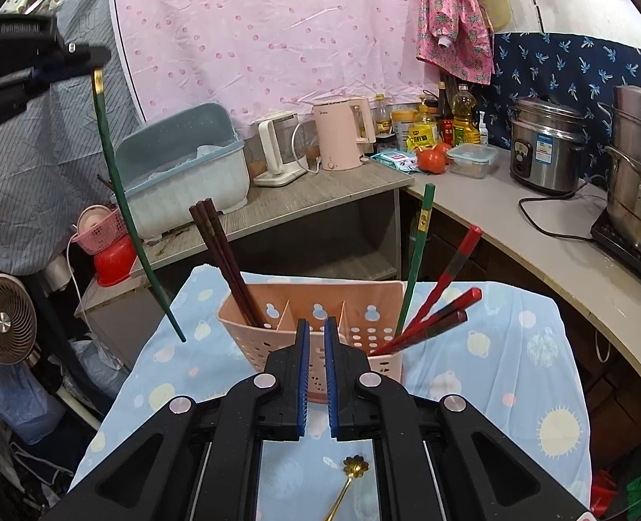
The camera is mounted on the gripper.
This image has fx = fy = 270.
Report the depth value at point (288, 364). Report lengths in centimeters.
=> 8.6
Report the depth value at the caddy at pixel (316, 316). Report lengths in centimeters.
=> 31.3
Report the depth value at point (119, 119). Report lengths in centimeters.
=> 65.4
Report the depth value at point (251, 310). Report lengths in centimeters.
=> 31.9
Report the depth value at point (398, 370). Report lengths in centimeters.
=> 26.0
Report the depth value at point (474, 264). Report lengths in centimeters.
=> 72.5
